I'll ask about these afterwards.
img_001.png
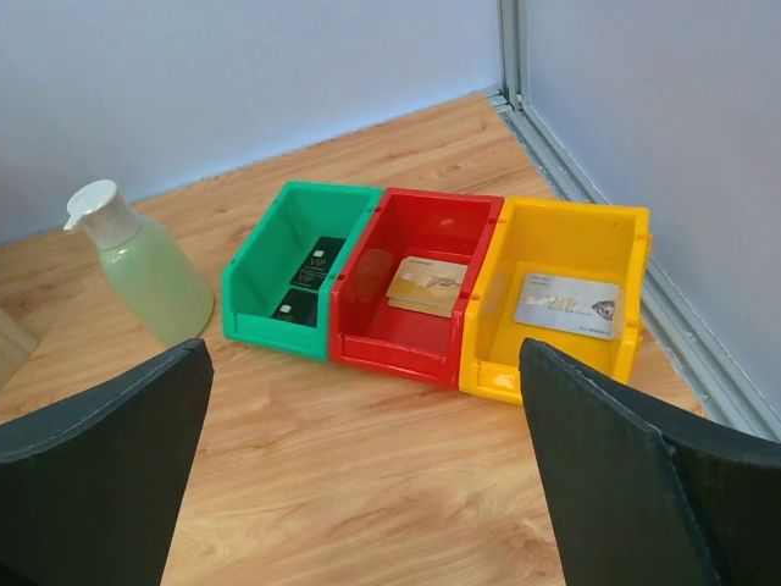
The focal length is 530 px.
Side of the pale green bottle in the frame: left.
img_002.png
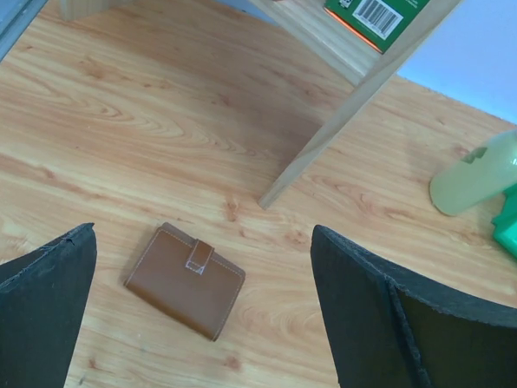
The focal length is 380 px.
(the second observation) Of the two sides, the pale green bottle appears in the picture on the right.
